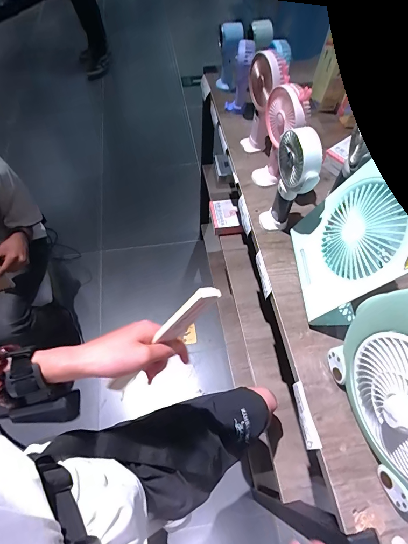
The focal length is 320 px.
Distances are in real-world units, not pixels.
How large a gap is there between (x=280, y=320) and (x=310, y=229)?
7.14 inches

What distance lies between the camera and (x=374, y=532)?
41.9 centimetres

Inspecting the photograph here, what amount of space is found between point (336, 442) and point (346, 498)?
6.7 cm

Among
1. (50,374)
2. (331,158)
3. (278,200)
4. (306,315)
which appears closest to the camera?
(50,374)

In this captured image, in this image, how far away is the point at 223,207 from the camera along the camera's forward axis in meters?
1.107

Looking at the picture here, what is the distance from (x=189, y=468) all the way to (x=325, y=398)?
0.770 ft

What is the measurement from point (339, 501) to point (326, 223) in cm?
42.4

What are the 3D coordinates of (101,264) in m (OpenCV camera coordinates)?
(-0.524, -0.037, 1.622)

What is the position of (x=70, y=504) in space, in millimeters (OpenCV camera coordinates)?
(-132, 230, 315)

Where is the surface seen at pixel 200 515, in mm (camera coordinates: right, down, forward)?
(-12, 846, 1103)

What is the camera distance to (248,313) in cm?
94.0

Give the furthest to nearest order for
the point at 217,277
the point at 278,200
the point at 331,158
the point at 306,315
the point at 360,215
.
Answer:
the point at 217,277 → the point at 331,158 → the point at 278,200 → the point at 306,315 → the point at 360,215

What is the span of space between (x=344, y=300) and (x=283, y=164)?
26.0 cm

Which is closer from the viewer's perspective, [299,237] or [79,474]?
[79,474]

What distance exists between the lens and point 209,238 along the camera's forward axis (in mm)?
1556

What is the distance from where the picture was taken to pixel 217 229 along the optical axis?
42.81 inches

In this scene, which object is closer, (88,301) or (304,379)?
(304,379)

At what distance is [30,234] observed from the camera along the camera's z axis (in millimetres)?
1152

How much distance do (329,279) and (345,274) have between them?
0.120 ft

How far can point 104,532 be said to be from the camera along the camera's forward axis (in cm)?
30.7

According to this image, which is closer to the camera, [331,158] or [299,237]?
[299,237]

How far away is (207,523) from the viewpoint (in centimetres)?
109.3

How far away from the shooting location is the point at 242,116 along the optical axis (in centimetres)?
89.7
